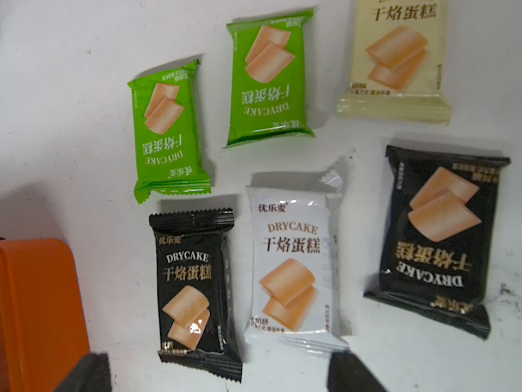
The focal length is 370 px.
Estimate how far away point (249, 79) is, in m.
0.219
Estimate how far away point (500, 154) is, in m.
0.183
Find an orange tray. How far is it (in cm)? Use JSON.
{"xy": [5, 286], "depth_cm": 20.9}
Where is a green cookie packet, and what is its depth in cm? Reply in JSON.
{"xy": [266, 39], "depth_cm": 21.9}
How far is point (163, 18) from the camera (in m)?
0.264
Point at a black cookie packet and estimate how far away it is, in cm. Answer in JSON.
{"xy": [444, 191], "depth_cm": 17.7}
